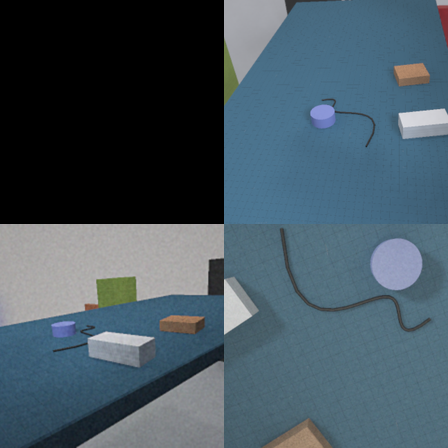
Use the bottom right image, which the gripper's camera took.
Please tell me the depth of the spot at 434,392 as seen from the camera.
41.4 cm
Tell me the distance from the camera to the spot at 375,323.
39.4 cm
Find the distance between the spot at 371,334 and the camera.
39.8 cm
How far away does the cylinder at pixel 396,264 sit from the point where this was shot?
35.2 cm
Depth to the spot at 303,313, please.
39.3 cm
